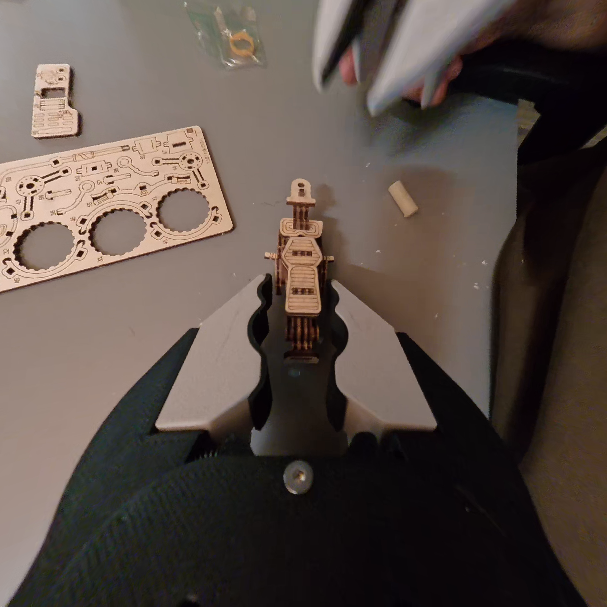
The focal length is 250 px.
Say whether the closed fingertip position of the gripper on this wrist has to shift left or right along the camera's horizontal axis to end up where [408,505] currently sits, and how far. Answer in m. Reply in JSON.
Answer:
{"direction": "right", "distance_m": 0.019}

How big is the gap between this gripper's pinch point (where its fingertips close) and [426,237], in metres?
0.096

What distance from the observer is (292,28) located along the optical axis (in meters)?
0.226

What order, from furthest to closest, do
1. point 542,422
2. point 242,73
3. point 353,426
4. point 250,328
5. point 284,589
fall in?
1. point 242,73
2. point 542,422
3. point 250,328
4. point 353,426
5. point 284,589

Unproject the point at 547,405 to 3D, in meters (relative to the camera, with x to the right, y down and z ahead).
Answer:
(0.117, 0.049, 0.122)

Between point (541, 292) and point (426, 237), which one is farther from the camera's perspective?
point (426, 237)

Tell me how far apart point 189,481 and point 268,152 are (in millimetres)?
202

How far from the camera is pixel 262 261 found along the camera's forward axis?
0.542ft

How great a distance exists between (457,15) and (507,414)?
176 millimetres

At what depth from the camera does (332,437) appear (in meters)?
0.140

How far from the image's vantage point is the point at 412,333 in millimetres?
160

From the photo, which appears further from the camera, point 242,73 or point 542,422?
point 242,73

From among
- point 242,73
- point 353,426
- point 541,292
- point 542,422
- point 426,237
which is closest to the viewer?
point 353,426

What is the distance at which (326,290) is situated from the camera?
14.5 centimetres

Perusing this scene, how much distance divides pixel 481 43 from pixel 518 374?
22.1 cm

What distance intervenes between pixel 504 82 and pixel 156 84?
0.905 feet

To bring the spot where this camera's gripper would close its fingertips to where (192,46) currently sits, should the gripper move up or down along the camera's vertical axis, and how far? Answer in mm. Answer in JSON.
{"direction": "up", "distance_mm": 198}

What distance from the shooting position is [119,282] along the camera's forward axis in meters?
0.154

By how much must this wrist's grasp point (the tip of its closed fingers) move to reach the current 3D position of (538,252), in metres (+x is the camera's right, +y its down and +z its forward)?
(0.149, -0.018, 0.008)

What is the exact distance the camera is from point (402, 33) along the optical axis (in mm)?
78

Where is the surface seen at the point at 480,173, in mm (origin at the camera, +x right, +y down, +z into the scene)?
(139, -102, 199)

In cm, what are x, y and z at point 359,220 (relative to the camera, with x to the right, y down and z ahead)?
(3.9, -5.9, 17.9)

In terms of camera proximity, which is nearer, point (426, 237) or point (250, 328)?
point (250, 328)

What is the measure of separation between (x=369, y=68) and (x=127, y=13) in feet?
0.769

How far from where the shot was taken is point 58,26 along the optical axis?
0.204m

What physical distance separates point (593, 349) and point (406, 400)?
0.355ft

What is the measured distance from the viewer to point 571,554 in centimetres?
10.7
